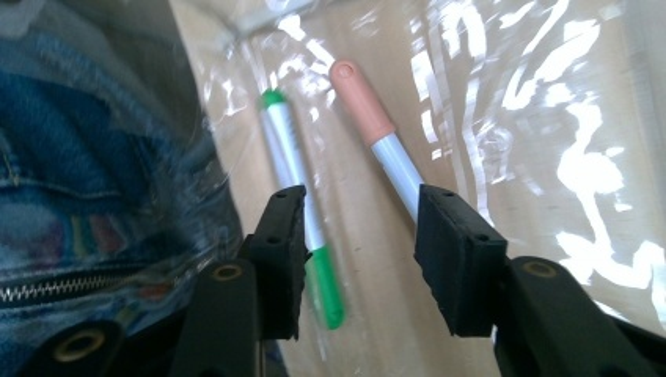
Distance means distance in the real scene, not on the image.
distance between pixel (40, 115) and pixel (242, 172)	123 mm
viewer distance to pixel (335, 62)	188 mm
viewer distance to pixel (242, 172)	201 mm
